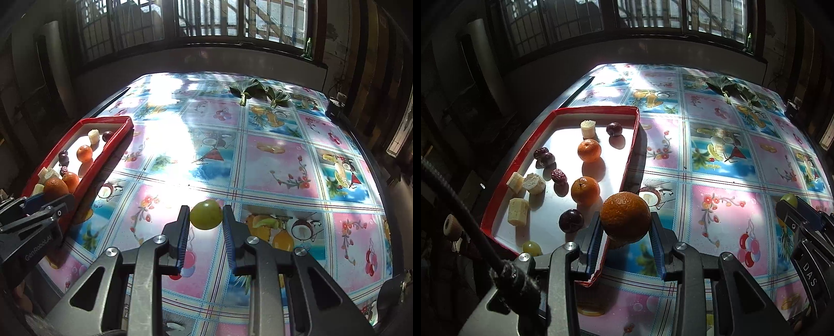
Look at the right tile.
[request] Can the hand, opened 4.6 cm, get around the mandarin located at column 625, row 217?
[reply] yes
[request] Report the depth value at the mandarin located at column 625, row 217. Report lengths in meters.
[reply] 0.100 m
